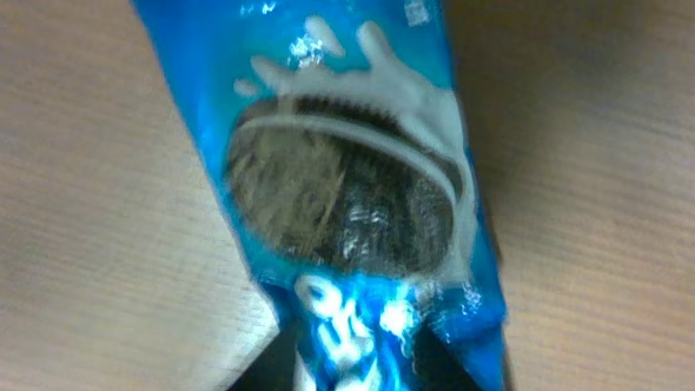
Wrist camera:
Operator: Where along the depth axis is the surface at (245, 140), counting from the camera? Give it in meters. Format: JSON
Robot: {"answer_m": 0.074}
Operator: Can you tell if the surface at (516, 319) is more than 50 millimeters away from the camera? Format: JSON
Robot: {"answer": true}
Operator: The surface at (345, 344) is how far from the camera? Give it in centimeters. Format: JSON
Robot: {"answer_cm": 8.0}
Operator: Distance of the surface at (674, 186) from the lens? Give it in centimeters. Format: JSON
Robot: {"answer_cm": 9.9}
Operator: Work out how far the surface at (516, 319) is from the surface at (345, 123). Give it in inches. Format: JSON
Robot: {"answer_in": 3.5}
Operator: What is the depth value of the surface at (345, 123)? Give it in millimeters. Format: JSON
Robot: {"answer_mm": 70}
